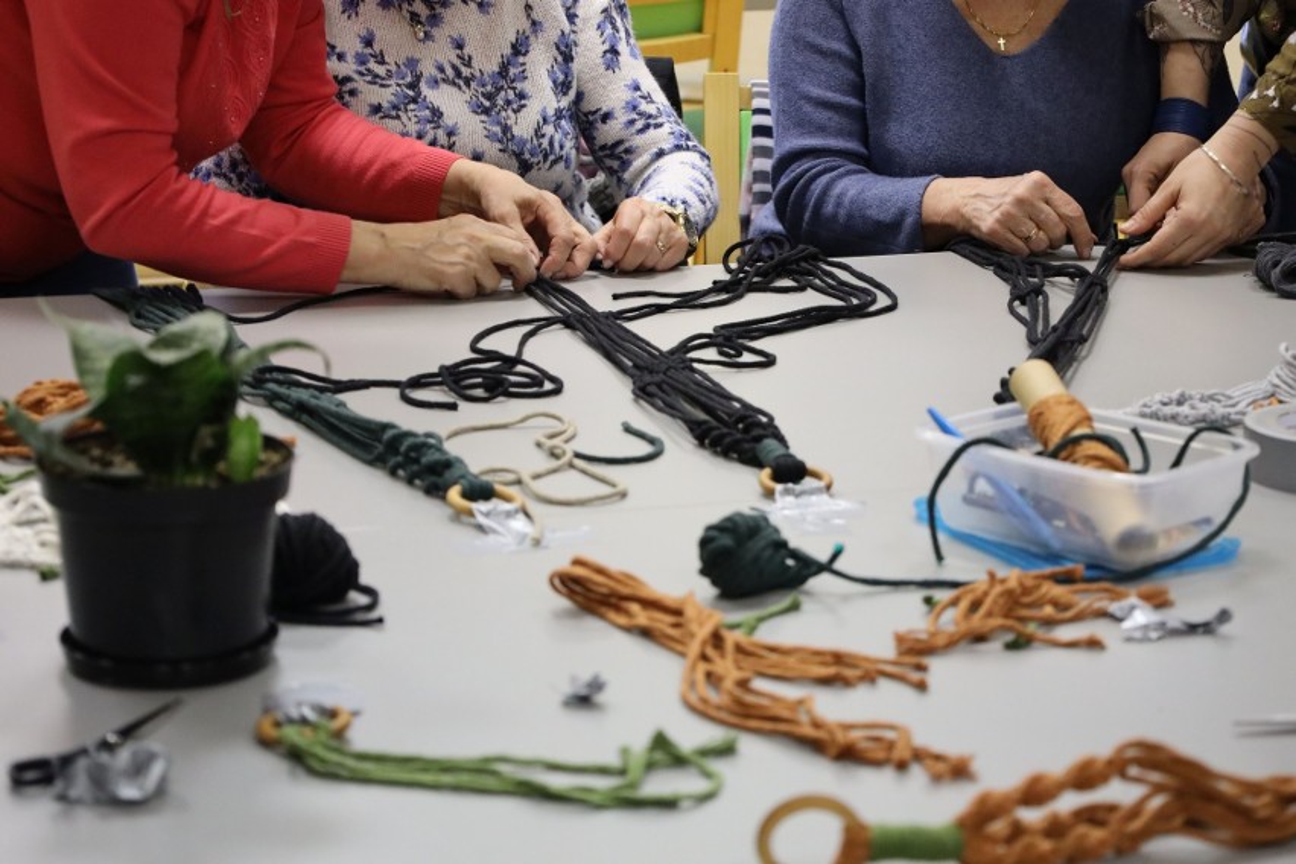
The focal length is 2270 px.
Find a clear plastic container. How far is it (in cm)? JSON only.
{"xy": [1088, 493], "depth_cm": 135.4}
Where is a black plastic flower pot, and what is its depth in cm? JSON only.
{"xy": [166, 578], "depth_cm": 118.0}
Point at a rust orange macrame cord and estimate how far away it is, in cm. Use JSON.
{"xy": [753, 660], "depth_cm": 124.5}
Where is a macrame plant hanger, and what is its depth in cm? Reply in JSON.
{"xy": [333, 414], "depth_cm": 163.9}
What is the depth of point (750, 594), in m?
1.33
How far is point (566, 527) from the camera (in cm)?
146.2
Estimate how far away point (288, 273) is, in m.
2.11
